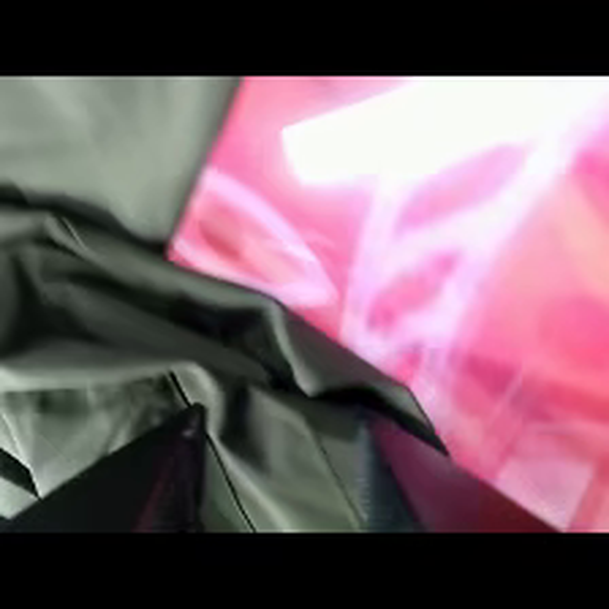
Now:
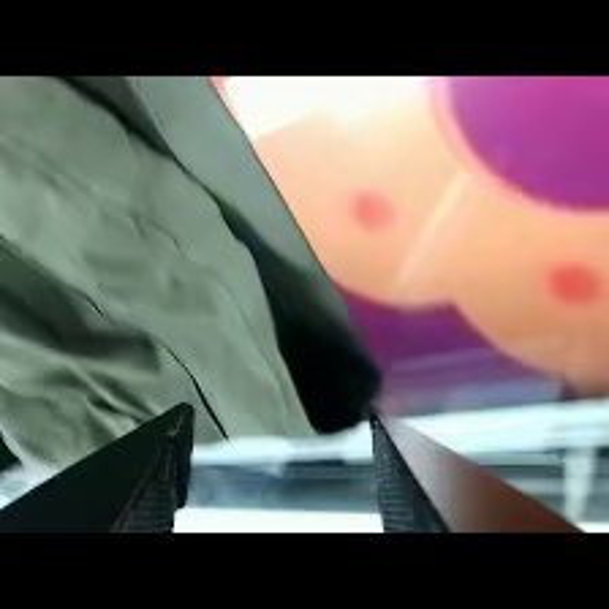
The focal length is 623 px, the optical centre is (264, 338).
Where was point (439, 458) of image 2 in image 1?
on the gripper
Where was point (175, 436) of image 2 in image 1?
on the gripper
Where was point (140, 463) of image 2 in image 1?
on the gripper
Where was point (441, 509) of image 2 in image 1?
on the gripper
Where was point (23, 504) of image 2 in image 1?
on the gripper
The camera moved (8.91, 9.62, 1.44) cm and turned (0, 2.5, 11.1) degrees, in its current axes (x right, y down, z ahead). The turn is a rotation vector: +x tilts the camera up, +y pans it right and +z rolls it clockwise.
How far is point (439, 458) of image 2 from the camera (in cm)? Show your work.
Same point in image 1: it moves with the camera, so can't triangulate
Estimated depth ≈ 13.0 cm
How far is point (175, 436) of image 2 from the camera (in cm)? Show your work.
Same point in image 1: it moves with the camera, so can't triangulate
Estimated depth ≈ 14.4 cm
